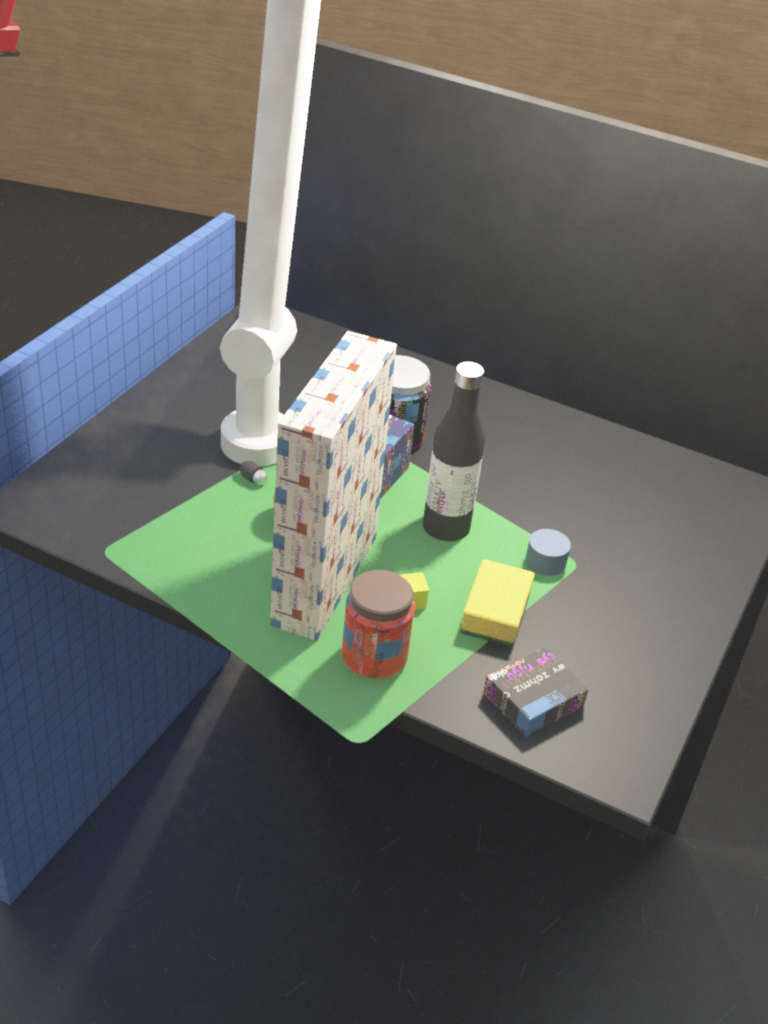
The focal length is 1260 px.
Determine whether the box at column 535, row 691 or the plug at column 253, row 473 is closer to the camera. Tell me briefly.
That's the box.
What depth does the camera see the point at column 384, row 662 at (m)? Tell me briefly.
Roughly 1.34 meters.
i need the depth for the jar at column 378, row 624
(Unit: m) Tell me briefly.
It's 1.30 meters away.
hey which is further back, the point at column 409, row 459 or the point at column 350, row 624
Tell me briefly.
The point at column 409, row 459 is more distant.
